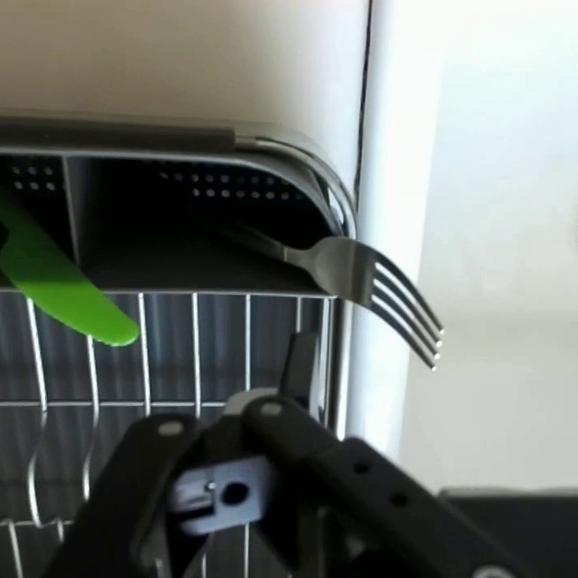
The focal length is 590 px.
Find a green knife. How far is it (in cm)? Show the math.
Location: (57, 281)
Edge pixels: (8, 280), (51, 238)
Span in the image = sqrt((51 - 8)^2 + (280 - 238)^2) = 60 px
Physical span: about 2.5 cm
Depth = focal length * physical span / span in the image = 590 * 2.5 / 60 = 24.6 cm
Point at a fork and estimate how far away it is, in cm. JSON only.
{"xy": [346, 268], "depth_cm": 22.3}
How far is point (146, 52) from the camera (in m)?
0.34
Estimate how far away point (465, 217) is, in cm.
57.4
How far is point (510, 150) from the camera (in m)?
0.56
